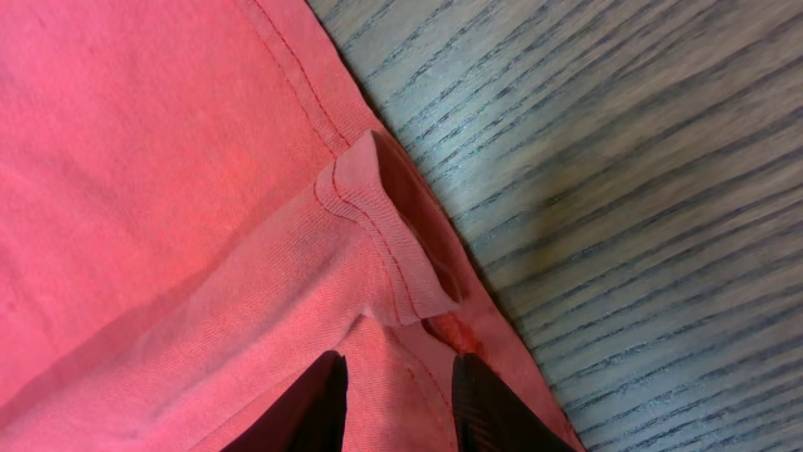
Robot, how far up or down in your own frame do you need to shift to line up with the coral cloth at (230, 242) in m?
up: 0.006 metres
